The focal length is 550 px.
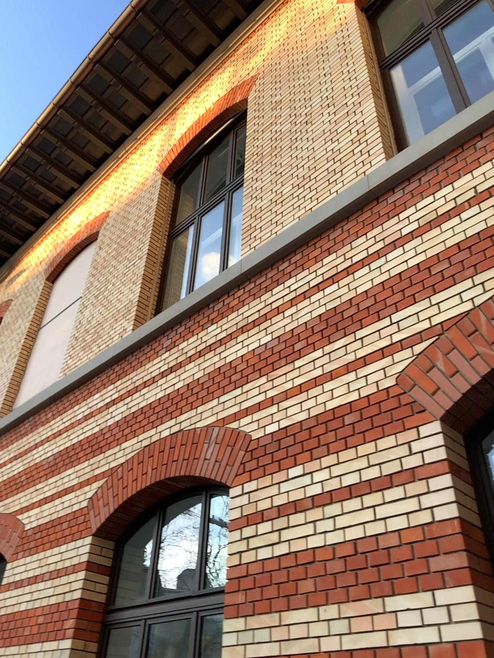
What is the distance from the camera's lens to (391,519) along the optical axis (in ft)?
8.98

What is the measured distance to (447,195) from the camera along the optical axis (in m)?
3.47

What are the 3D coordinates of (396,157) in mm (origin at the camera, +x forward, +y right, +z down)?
(3848, 1059, -1168)

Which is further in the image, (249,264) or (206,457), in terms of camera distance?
(249,264)

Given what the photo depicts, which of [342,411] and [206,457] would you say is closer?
[342,411]

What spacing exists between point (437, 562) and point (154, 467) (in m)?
2.52

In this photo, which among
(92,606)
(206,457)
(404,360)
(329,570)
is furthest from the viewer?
(92,606)

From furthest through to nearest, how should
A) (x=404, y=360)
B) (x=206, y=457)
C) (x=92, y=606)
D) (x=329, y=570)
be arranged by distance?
1. (x=92, y=606)
2. (x=206, y=457)
3. (x=404, y=360)
4. (x=329, y=570)

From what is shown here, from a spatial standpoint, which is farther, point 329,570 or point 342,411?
point 342,411

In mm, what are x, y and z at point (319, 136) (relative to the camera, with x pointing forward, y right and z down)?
(4902, 656, -1673)

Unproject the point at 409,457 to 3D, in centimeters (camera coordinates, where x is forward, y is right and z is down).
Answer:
(282, 84, 70)

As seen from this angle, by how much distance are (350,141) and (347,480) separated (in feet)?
9.51

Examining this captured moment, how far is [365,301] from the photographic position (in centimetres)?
358

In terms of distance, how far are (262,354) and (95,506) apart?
6.93 ft

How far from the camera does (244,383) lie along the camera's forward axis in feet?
13.3

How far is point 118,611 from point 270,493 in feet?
6.58

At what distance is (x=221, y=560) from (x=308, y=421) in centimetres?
102

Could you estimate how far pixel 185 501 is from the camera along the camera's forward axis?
4.32 m

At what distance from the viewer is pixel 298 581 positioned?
2.92m

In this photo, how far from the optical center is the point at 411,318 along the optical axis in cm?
324

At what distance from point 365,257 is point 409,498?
1.70 metres

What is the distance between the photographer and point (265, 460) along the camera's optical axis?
139 inches

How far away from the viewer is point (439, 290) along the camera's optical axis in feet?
10.4
